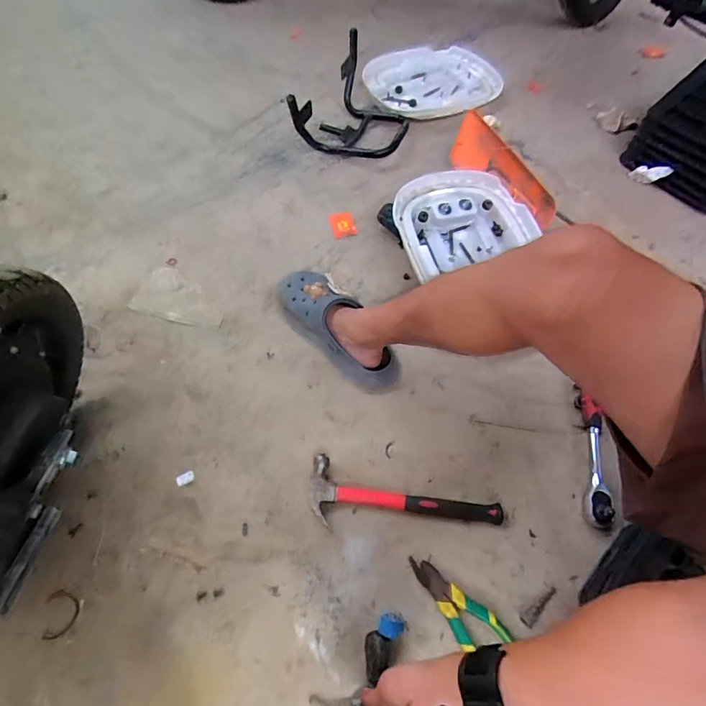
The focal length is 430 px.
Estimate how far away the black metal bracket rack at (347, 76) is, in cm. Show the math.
Endpoints: (349, 30), (406, 133)
Real span ≈ 26.7 cm
Span in pixels = √((406 − 349)² + (133 − 30)²) = 118 px
Depth = focal length × real span ÷ span in pixels = 430 × 26.7 ÷ 118 = 97.3 cm
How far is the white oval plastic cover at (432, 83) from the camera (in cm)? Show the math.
Endpoints: (369, 94), (497, 71)
Real span ≈ 34.6 cm
Span in pixels = √((497 − 369)² + (94 − 71)²) = 130 px
Depth = focal length × real span ÷ span in pixels = 430 × 34.6 ÷ 130 = 114.4 cm
